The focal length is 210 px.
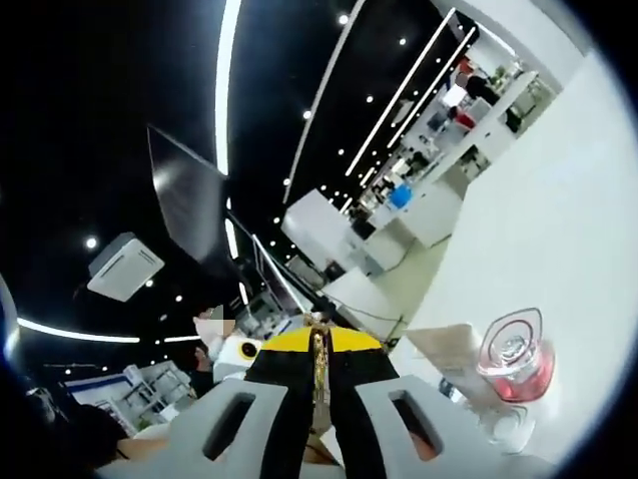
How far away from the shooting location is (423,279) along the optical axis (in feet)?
7.60

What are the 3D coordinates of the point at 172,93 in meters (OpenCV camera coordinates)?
(-1.316, -1.294, 1.204)

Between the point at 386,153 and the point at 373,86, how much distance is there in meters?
2.26

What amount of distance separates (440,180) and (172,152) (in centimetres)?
274.1

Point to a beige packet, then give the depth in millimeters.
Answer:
(447, 348), 98 millimeters

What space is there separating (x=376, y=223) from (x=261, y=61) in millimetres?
2996

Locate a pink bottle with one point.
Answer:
[517,357]

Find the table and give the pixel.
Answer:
(545, 240)

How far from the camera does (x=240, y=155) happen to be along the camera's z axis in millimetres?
2667

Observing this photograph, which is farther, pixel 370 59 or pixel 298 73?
pixel 370 59

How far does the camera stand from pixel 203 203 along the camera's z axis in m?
0.49

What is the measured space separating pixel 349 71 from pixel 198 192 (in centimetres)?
332.3

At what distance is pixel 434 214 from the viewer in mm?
2469

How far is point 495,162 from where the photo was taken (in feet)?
2.20

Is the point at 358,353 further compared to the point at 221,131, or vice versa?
the point at 221,131

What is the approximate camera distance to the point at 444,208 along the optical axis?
2332 mm

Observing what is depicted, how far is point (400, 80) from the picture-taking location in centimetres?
342.6

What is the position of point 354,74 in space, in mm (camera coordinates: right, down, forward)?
(562, -2673, 2635)

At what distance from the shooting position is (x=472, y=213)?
0.60 m

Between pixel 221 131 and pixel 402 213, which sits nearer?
pixel 221 131
